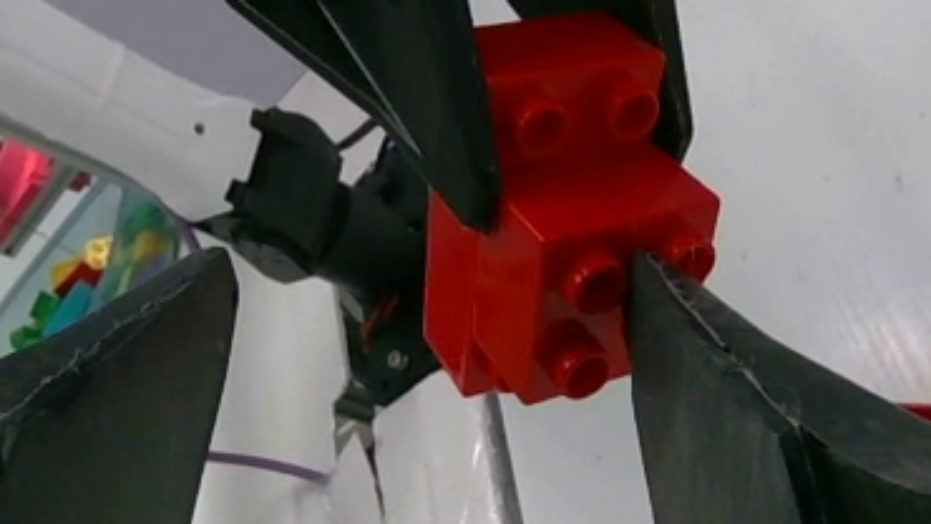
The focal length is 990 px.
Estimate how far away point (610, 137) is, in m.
0.16
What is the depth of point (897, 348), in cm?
37.6
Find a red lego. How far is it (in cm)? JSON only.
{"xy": [569, 227], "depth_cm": 14.6}
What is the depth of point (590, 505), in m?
0.46
